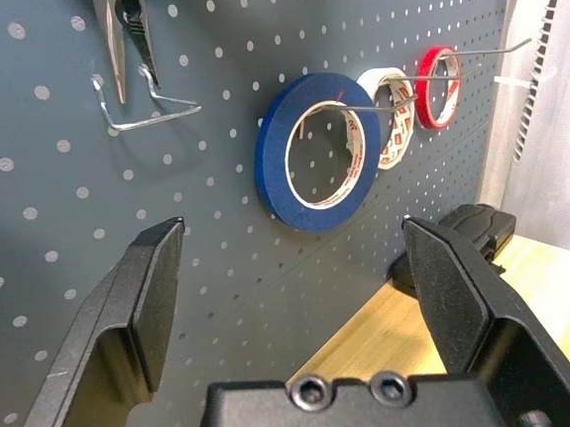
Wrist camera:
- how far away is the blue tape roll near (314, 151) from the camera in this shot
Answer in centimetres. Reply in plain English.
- About 31.2 cm from the camera.
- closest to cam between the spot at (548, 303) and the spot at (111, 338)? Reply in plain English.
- The spot at (111, 338), it seems.
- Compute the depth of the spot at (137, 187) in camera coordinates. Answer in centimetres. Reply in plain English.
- Estimated at 21.2 cm.
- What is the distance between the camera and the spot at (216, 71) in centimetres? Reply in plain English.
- Close to 22.9 cm.
